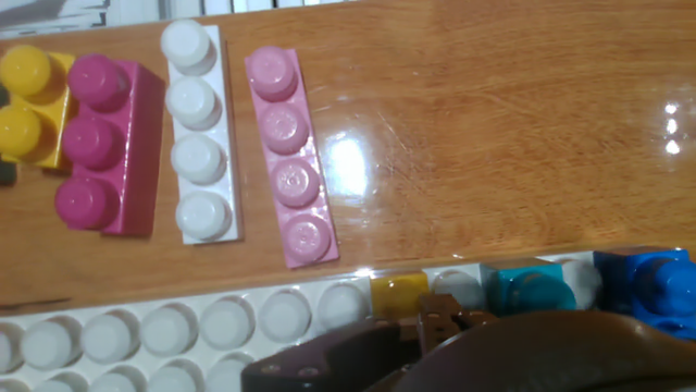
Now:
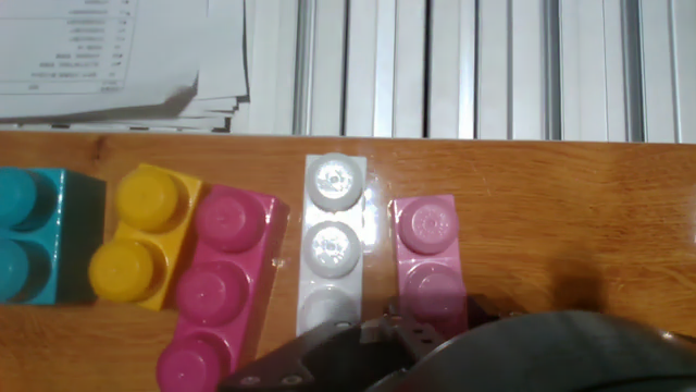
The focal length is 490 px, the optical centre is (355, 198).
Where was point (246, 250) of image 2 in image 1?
[119, 109]
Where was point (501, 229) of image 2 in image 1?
[346, 78]
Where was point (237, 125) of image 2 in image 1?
[111, 19]
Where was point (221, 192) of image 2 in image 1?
[85, 58]
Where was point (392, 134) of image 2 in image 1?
[246, 9]
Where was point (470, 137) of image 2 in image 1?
[313, 4]
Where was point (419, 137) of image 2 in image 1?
[269, 8]
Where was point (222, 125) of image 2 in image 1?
[98, 20]
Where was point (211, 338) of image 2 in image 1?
[97, 178]
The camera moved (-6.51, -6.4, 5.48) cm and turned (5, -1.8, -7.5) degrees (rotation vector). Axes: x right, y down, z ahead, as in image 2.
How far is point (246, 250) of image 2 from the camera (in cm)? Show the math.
In image 1: (119, 109)
Lens distortion: small
With the camera's turn undone = (119, 109) rotated by (-5, 1.8, 7.5) degrees = (151, 125)
Disparity in y = 125 - 250 = -125 px
Pixels from centre = 125 - 198 = -73 px
Depth = (focal length * move down - pixels from centre * move ahead) / disparity = (490 * (-6.4) - (-73) * 5.48) / (-125) = (-3136 - (-400.04)) / (-125) = -2735.96 / (-125) = 21.9 cm
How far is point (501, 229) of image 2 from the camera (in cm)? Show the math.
In image 1: (346, 78)
Lens distortion: small
With the camera's turn undone = (346, 78) rotated by (-5, 1.8, 7.5) degrees = (374, 123)
Disparity in x = 374 - 501 = -127 px
Pixels from centre = 374 - 355 = 19 px
Depth = (focal length * move right - pixels from centre * move ahead) / disparity = (490 * (-6.51) - 19 * 5.48) / (-127) = (-3189.9 - 104.12) / (-127) = -3294.02 / (-127) = 25.9 cm
